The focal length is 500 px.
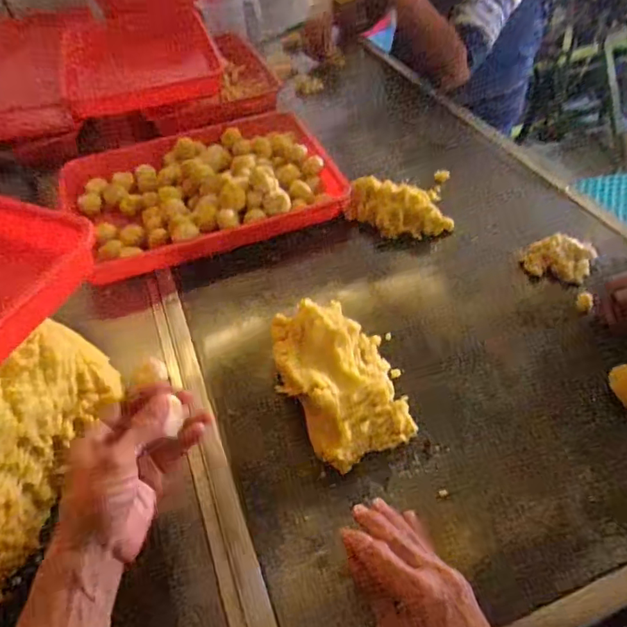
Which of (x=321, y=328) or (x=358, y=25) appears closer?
(x=321, y=328)

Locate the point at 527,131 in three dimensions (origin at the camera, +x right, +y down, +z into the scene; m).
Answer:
(0.881, -0.747, 2.062)

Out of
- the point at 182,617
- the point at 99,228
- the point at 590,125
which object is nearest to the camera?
the point at 182,617

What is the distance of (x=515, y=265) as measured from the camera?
0.647m

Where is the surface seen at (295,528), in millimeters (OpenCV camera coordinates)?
(-16, 196, 458)

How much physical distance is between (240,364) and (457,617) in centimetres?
34.4

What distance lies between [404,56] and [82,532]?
99.3 centimetres

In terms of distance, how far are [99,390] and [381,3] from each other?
0.909 metres

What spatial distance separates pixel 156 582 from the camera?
43.3 centimetres

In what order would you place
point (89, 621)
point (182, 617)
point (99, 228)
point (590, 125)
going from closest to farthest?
point (89, 621)
point (182, 617)
point (99, 228)
point (590, 125)

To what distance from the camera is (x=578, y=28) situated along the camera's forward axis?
1.766 metres

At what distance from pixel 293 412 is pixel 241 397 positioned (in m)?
0.063

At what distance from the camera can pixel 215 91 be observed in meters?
0.976

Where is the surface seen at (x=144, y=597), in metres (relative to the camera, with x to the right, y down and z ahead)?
(-0.142, 0.240, 0.423)

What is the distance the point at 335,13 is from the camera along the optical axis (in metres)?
1.055

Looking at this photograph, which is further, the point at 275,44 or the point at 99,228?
the point at 275,44

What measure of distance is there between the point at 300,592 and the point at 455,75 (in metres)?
0.909

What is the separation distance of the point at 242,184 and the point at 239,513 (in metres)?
0.436

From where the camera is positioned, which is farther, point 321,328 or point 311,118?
point 311,118

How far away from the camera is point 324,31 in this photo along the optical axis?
1.087 m

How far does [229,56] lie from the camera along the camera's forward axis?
106.1cm

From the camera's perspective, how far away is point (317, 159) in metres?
0.760

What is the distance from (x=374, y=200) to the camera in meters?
0.692
